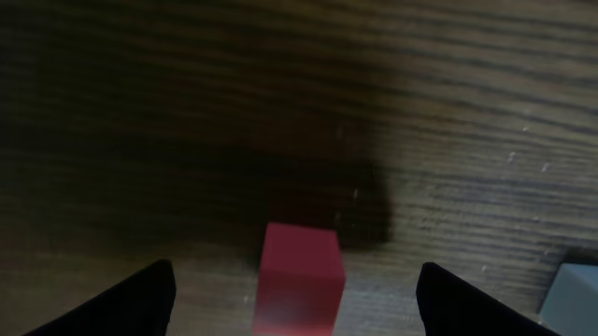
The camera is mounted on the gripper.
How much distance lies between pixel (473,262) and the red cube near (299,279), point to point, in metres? Approx. 0.074 m.
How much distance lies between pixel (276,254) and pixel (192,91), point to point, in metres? Approx. 0.060 m.
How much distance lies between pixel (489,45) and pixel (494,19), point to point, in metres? Approx. 0.007 m.
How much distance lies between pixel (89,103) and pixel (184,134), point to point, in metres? Approx. 0.033 m.
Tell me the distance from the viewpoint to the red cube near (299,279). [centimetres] Approx. 9.0 cm.
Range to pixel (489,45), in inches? Approx. 3.7 in.
